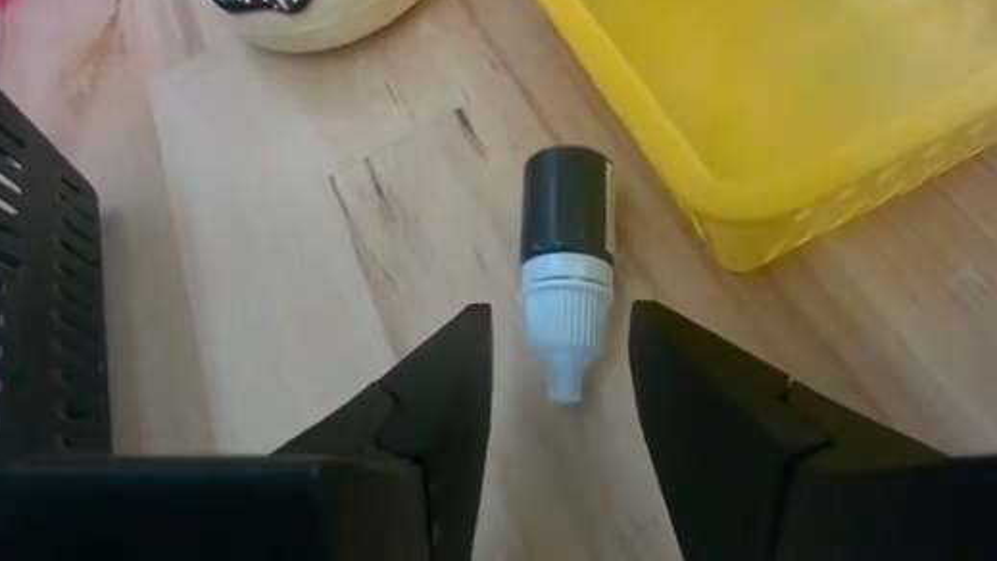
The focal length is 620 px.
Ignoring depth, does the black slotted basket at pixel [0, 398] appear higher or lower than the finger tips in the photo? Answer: lower
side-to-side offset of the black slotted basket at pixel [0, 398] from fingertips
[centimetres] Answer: left by 10.1 cm
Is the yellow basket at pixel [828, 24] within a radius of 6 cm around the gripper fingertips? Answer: no
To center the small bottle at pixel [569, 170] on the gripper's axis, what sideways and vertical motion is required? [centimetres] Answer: right by 0.1 cm and up by 2.3 cm
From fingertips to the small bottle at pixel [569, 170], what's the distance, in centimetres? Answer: 3.2 cm
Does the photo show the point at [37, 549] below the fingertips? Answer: yes
